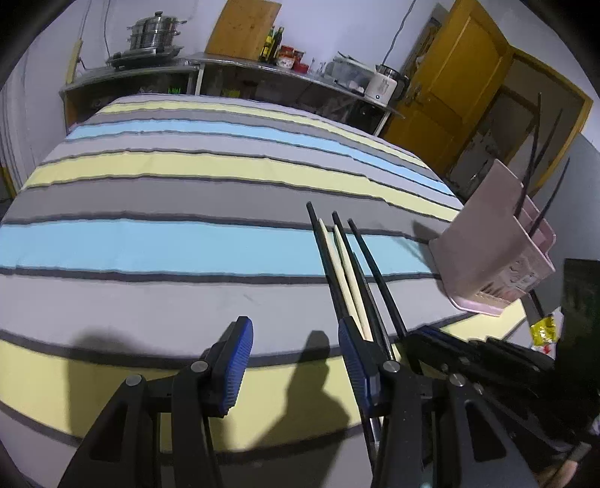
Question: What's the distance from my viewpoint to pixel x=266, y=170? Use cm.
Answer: ~22.2 cm

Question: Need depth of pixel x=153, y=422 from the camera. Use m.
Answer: ~0.057 m

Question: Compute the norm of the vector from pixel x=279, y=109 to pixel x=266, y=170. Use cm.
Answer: ~25.8 cm

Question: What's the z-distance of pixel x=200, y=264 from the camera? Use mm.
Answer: ~138 mm

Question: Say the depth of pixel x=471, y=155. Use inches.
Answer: ~100.6 in

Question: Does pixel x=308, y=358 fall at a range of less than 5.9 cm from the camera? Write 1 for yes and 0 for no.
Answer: 0

